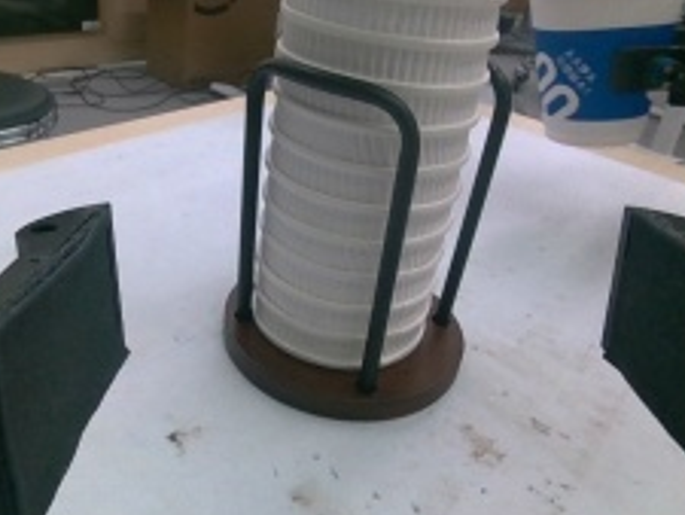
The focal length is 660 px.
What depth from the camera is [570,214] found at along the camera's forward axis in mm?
470

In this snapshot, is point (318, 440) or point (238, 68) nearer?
point (318, 440)

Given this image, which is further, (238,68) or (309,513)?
(238,68)

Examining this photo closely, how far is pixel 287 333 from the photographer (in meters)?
0.27

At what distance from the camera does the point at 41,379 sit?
0.08 meters

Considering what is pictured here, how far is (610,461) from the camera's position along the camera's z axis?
264 millimetres

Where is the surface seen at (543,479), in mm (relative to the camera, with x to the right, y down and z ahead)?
(73, 82, 249)

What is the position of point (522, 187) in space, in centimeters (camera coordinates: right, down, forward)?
(13.4, -5.3, 50.3)

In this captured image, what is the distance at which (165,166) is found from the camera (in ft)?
1.45

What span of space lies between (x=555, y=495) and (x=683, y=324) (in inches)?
6.84

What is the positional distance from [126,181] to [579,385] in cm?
28.9

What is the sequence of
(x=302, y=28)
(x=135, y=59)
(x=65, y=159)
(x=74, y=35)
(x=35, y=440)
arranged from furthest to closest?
1. (x=135, y=59)
2. (x=74, y=35)
3. (x=65, y=159)
4. (x=302, y=28)
5. (x=35, y=440)

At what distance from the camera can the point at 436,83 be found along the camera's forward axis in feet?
0.70

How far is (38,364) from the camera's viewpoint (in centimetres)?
7.6

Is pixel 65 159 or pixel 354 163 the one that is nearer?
pixel 354 163

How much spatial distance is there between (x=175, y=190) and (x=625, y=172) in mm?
380

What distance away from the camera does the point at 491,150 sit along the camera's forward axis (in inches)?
10.52

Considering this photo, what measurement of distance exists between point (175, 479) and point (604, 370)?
20.2cm

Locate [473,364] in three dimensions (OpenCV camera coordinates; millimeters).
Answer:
(59, 48, 304)

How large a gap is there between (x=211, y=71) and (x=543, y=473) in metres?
2.63

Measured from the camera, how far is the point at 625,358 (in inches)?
4.21

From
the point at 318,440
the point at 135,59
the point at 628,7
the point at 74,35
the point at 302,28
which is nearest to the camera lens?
the point at 302,28

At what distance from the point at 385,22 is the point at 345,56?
0.055 ft
